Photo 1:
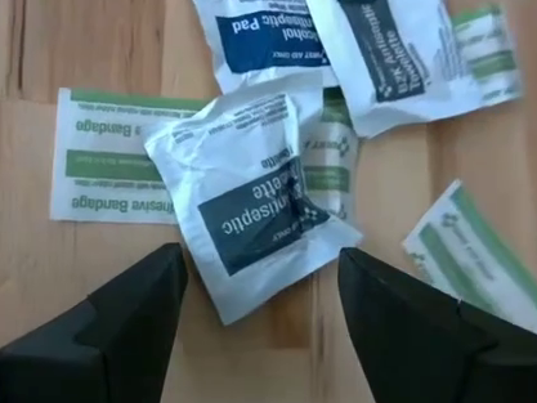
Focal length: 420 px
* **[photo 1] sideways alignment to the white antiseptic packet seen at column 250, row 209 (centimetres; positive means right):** -0.4
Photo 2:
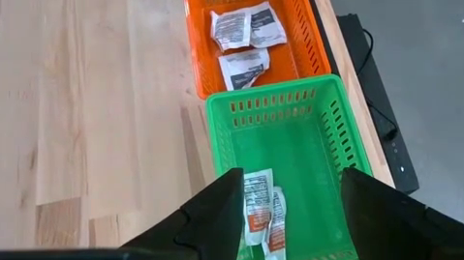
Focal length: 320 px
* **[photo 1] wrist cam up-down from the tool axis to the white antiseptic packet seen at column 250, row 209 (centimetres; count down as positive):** -1.6
